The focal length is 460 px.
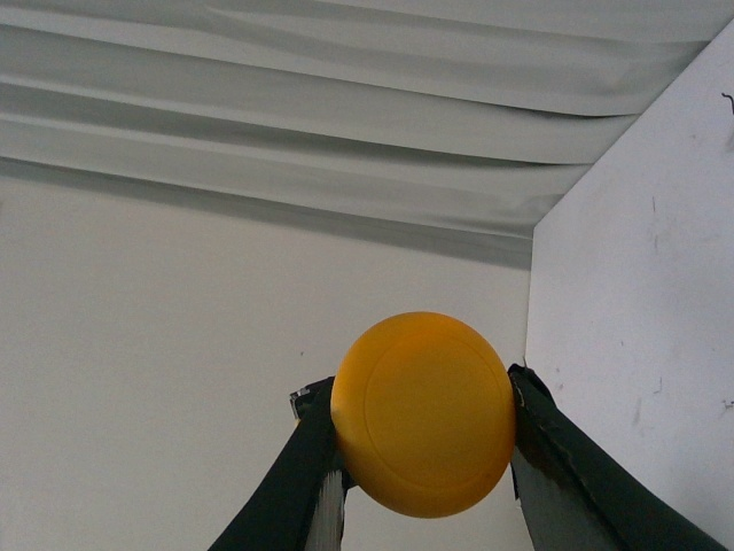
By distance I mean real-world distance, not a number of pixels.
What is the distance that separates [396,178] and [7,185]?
787 millimetres

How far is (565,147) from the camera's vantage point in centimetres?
65.0

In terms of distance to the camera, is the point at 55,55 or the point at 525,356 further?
the point at 525,356

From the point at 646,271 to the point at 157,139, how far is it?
28.48 inches

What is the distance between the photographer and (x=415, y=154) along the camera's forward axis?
0.70 meters

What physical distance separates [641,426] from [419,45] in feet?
1.56

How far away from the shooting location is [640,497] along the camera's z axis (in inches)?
2.52

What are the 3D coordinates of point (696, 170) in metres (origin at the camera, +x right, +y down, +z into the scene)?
(0.336, -0.113, 0.463)

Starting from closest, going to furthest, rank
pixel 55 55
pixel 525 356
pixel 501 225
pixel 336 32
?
pixel 336 32 < pixel 55 55 < pixel 525 356 < pixel 501 225

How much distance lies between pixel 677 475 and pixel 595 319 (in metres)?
0.24

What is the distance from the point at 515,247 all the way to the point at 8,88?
2.907 ft

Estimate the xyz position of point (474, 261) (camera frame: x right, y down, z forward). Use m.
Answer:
(0.214, -0.040, 0.919)

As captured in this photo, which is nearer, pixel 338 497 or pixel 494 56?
pixel 338 497

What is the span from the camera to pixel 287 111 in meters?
0.61

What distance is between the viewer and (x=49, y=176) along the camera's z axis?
92.0cm

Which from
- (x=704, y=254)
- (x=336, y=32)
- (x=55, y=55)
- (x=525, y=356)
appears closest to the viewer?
(x=704, y=254)

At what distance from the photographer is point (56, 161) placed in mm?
852

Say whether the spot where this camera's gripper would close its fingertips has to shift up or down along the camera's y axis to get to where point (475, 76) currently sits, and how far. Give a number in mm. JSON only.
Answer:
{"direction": "up", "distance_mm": 258}

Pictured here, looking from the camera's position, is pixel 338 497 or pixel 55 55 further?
pixel 55 55

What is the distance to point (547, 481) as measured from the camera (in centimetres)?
7.6

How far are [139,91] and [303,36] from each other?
0.26 m

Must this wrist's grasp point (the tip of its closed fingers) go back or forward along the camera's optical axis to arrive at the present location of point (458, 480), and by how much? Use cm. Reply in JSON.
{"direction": "back", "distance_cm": 1.8}

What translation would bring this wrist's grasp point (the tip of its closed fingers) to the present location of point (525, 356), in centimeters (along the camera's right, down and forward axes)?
(29.0, 12.0, 76.0)

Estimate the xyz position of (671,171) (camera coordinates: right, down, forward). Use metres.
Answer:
(0.338, -0.122, 0.503)

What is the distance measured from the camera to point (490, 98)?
22.00 inches

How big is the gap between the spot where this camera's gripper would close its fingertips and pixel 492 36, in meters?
0.47

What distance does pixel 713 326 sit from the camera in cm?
40.7
